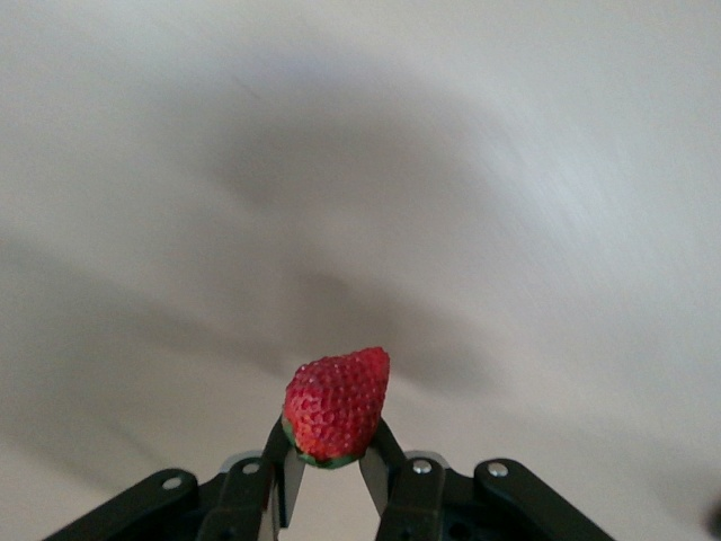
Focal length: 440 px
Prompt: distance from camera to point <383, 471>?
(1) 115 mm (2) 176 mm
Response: 1

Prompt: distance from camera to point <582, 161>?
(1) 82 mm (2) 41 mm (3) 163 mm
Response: 3

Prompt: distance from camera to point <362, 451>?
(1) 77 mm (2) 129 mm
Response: 2

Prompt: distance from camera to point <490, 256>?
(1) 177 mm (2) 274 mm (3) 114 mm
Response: 1

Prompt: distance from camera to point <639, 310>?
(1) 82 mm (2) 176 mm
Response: 2

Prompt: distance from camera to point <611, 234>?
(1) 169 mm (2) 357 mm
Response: 1

